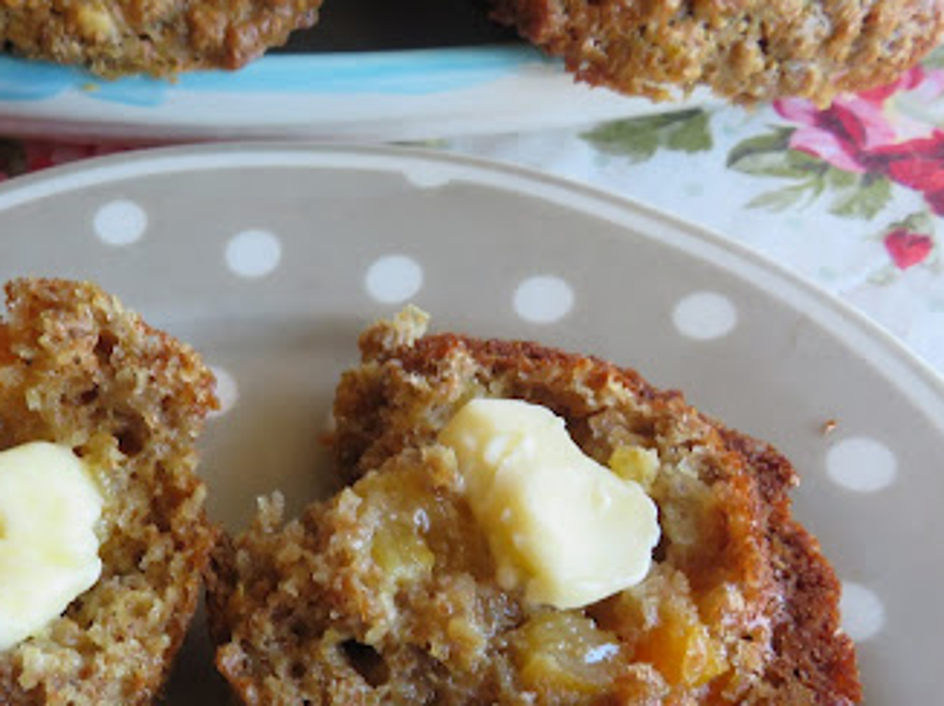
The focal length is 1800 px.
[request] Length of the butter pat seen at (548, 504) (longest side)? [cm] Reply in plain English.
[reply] Maybe 2.5 centimeters.
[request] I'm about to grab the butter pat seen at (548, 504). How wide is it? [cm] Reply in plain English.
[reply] 1.5 centimeters
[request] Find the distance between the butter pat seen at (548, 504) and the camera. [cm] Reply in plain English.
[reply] The camera is 18.5 centimeters from the butter pat seen at (548, 504).
